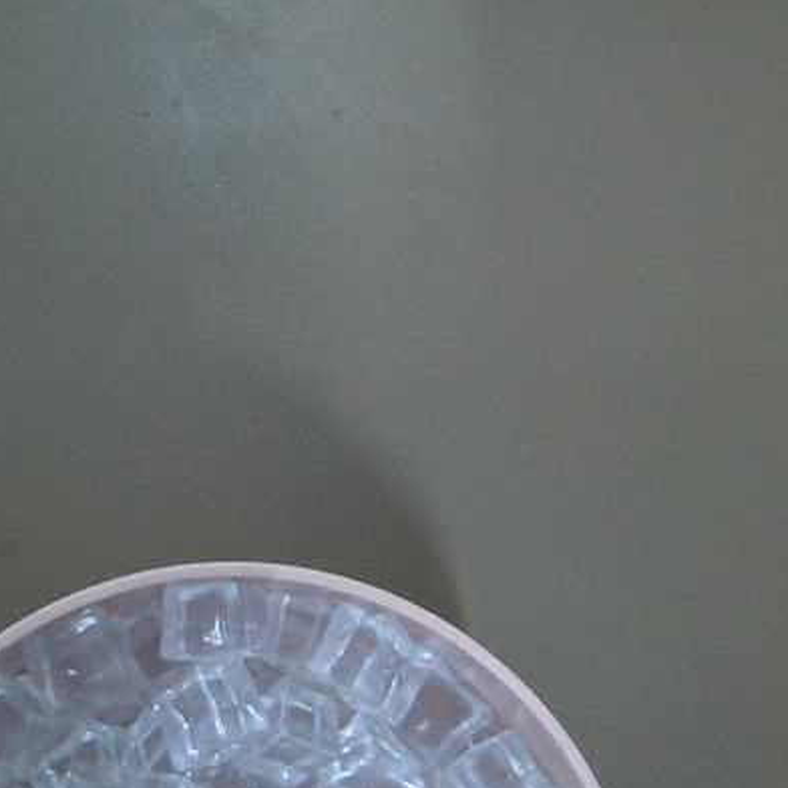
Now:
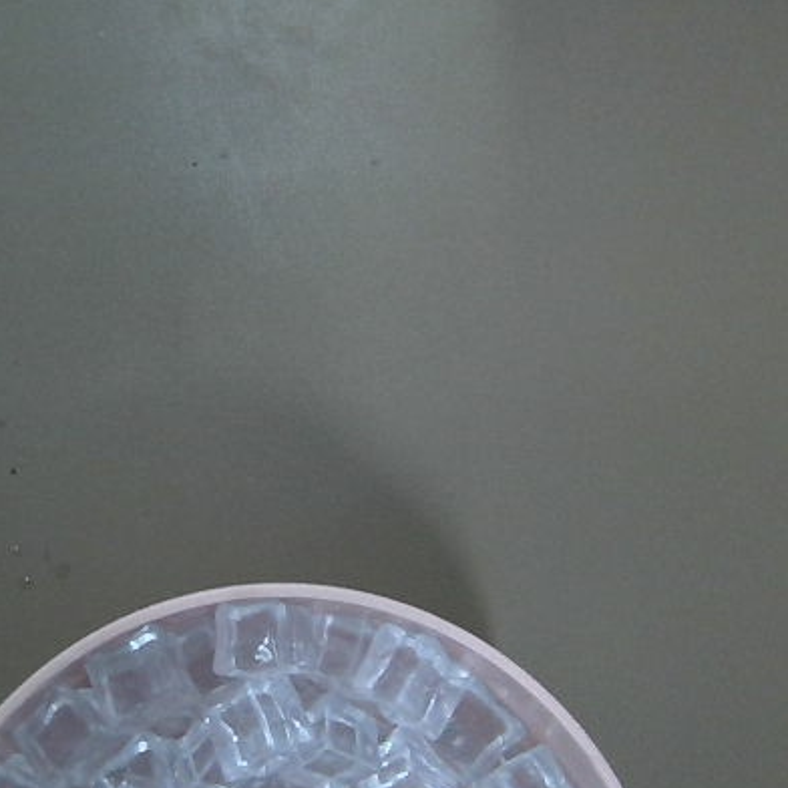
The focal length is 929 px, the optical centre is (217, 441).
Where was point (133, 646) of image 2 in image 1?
[77, 629]
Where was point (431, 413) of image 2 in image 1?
[396, 380]
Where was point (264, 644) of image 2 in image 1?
[214, 626]
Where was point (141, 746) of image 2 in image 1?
[86, 735]
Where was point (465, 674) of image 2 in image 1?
[428, 656]
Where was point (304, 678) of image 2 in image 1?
[259, 661]
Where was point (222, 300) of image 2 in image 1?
[175, 261]
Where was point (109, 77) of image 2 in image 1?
[53, 20]
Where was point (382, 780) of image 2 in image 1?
[343, 768]
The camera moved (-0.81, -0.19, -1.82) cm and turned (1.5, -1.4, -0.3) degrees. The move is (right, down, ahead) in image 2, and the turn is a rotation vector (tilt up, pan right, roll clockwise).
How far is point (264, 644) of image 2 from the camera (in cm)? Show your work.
Match in image 1: (214, 626)
Lens distortion: small
Without the rotation = (214, 626) rotated by (-1.5, 1.4, 0.3) degrees = (236, 652)
Parallax in x = 236 - 264 = -28 px
Pixels from centre = 236 - 217 = 19 px
Depth = (focal length * move right - pixels from centre * move ahead) / parallax = (929 * (-0.81) - 19 * (-1.82)) / (-28) = (-752.49 - (-34.58)) / (-28) = -717.91 / (-28) = 25.6 cm
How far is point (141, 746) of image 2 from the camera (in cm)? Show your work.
Match in image 1: (86, 735)
Lens distortion: small
Without the rotation = (86, 735) rotated by (-1.5, 1.4, 0.3) degrees = (106, 760)
Parallax in x = 106 - 141 = -35 px
Pixels from centre = 106 - 217 = -111 px
Depth = (focal length * move right - pixels from centre * move ahead) / parallax = (929 * (-0.81) - (-111) * (-1.82)) / (-35) = (-752.49 - 202.02) / (-35) = -954.51 / (-35) = 27.3 cm
